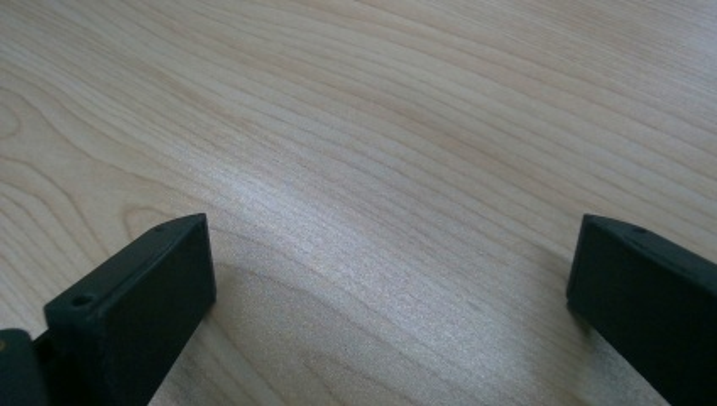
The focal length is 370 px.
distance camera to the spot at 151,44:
14 cm.
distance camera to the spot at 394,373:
9 cm.
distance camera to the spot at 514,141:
12 cm.
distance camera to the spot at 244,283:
10 cm.
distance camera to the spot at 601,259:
7 cm.
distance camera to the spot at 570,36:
14 cm.
